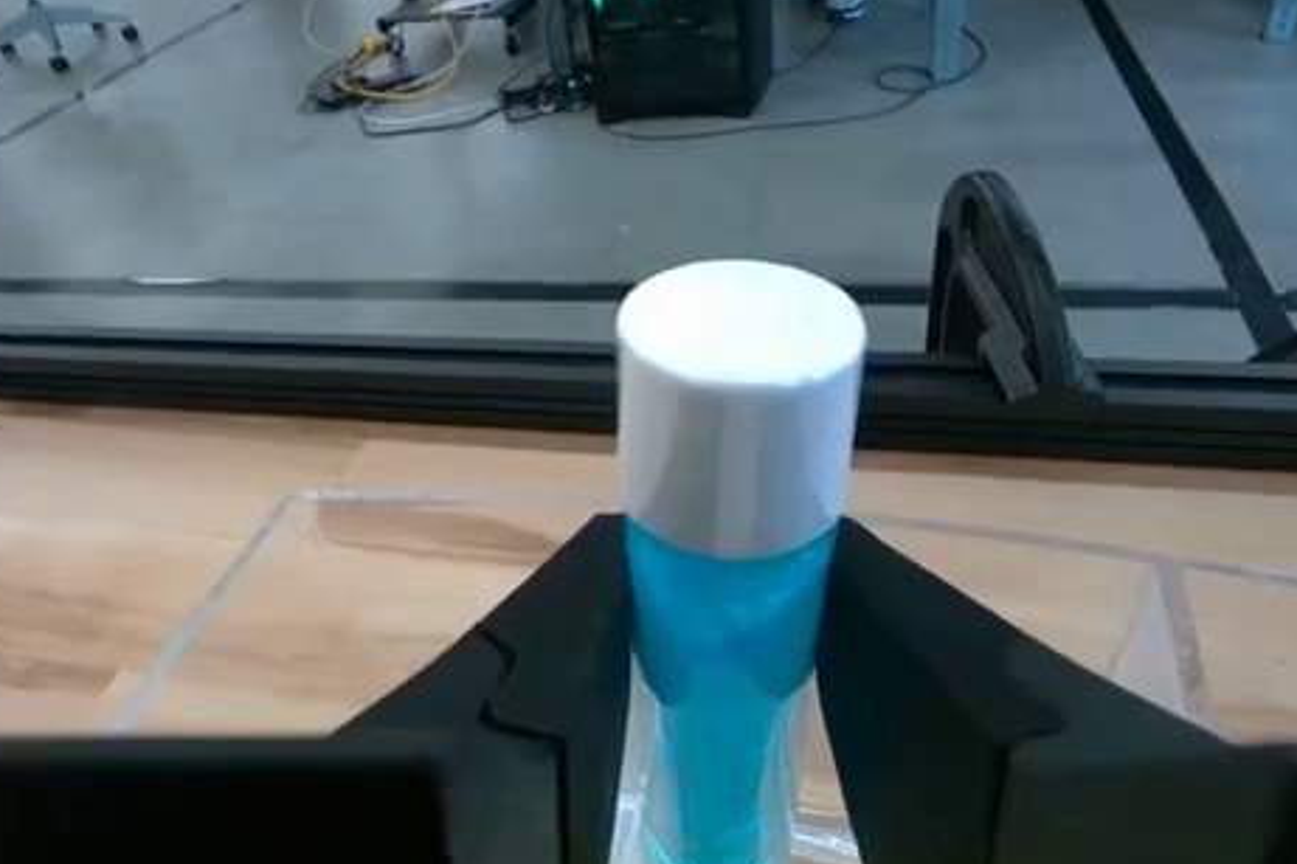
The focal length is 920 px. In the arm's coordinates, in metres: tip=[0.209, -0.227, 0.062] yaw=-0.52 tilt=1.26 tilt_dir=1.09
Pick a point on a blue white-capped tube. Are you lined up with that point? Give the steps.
Blue white-capped tube: at (724, 595)
Going straight down, the gripper lands at: (721, 553)
Gap right in the image: about 0.000 m
Gap up in the image: about -0.018 m
Image right, in the arm's axes = (cos(yaw), sin(yaw)) = (cos(-0.52), sin(-0.52)) = (0.868, -0.497)
Image up, in the arm's axes = (-sin(yaw), cos(yaw)) = (0.497, 0.868)
Move = gap right * image right + gap up * image up = 0.000 * (0.868, -0.497) + (-0.018) * (0.497, 0.868) = (-0.009, -0.016) m
New position = tip + move = (0.209, -0.227) + (-0.009, -0.016) = (0.200, -0.243) m
Length of the move = sqrt((-0.009)^2 + (-0.016)^2) = 0.018 m
Lined up (within 0.02 m)? 0.018 < 0.02, so yes
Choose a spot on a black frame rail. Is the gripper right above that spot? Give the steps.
Black frame rail: at (299, 378)
Going straight down, the gripper lands at: (721, 553)
Gap right in the image: about -0.128 m
Gap up in the image: about 0.155 m
Image right, in the arm's axes = (cos(yaw), sin(yaw)) = (cos(-0.52), sin(-0.52)) = (0.868, -0.497)
Image up, in the arm's axes = (-sin(yaw), cos(yaw)) = (0.497, 0.868)
Move = gap right * image right + gap up * image up = -0.128 * (0.868, -0.497) + 0.155 * (0.497, 0.868) = (-0.034, 0.198) m
New position = tip + move = (0.209, -0.227) + (-0.034, 0.198) = (0.175, -0.029) m
Length of the move = sqrt((-0.034)^2 + 0.198^2) = 0.201 m
Lined up (within 0.02 m)? 0.201 >= 0.02, so no
